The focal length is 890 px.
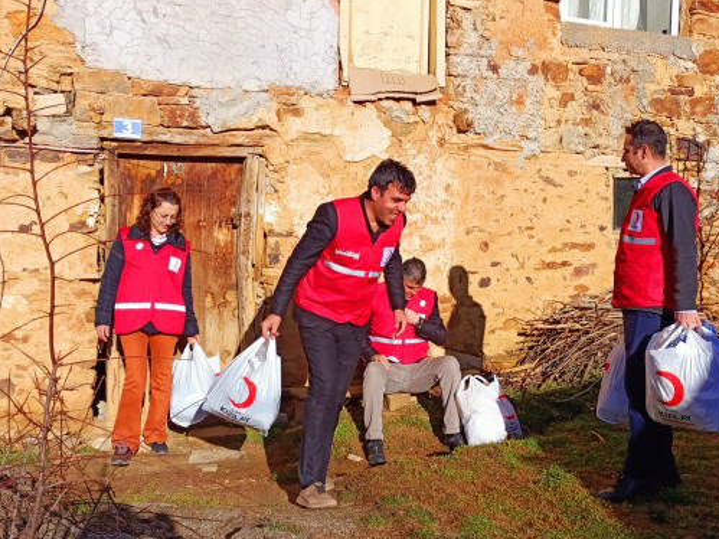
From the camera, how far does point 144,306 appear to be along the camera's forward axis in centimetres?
538

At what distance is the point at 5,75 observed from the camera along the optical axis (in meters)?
5.60

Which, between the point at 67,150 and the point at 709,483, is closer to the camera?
the point at 709,483

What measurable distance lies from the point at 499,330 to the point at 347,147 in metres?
1.98

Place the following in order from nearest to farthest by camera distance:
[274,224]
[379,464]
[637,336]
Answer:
[637,336] < [379,464] < [274,224]

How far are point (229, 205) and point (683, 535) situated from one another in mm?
3814

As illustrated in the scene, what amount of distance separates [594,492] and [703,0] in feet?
16.7

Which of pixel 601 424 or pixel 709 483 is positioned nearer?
pixel 709 483

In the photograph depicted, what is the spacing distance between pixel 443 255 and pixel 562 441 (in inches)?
75.9

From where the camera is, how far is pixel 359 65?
665 cm

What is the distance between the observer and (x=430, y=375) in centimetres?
580

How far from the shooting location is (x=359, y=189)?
21.8 feet

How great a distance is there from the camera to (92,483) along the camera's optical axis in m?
4.44

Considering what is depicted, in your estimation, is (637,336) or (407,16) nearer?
(637,336)

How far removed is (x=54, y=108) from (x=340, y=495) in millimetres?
3051

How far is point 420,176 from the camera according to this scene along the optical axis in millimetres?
6827

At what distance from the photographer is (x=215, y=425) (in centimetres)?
631

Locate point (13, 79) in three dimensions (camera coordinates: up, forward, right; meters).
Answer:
(1.19, 5.64, -2.17)

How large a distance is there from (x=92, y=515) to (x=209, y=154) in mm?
3398

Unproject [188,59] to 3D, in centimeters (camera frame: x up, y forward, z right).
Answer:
(141, 607, -116)

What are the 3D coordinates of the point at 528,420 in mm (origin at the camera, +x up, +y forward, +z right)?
(-1049, 6188, 1174)

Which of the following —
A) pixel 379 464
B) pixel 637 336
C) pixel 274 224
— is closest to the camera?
pixel 637 336

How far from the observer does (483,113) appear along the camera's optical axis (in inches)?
276
